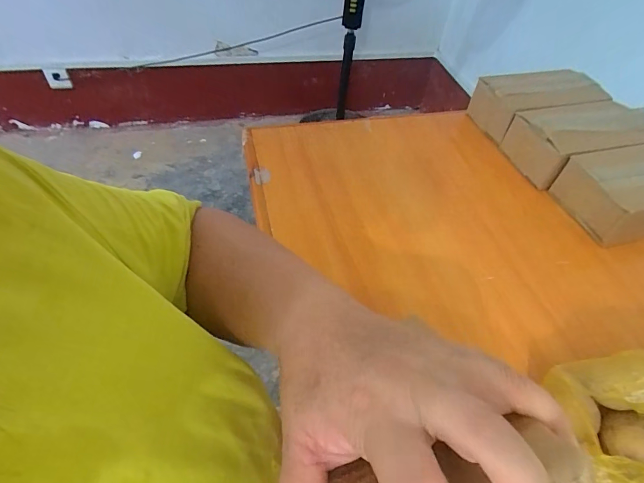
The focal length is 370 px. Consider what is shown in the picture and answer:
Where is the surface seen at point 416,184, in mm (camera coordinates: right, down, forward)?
(150, -92, 589)

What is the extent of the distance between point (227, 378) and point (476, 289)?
33.4 cm

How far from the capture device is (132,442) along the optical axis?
7.37 inches

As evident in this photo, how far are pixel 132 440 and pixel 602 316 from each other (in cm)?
49.4

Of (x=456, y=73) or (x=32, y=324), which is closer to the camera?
(x=32, y=324)

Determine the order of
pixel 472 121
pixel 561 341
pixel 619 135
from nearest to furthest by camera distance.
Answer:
pixel 561 341, pixel 619 135, pixel 472 121

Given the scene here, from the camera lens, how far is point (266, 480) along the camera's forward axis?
24.2 cm

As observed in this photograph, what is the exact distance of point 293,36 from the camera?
2.132 meters

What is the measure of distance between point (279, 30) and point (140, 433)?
87.80 inches

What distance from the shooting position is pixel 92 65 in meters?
2.298

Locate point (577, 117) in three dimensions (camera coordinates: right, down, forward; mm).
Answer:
(414, -201, 594)

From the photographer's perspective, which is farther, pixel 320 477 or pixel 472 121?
pixel 472 121

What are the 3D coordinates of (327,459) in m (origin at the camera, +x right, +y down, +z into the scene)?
(0.003, 0.099, 0.175)

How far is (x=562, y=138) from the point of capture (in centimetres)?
54.4

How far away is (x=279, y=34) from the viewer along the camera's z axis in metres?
2.033

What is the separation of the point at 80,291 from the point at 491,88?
0.695 meters

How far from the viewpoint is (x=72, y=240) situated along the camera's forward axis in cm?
19.9

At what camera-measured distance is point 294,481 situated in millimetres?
168

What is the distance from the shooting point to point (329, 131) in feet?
2.285

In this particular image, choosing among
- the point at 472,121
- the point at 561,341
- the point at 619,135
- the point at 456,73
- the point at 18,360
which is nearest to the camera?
the point at 18,360

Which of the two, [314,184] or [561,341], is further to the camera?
[314,184]

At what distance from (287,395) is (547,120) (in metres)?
0.587

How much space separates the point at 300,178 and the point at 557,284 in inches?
15.87
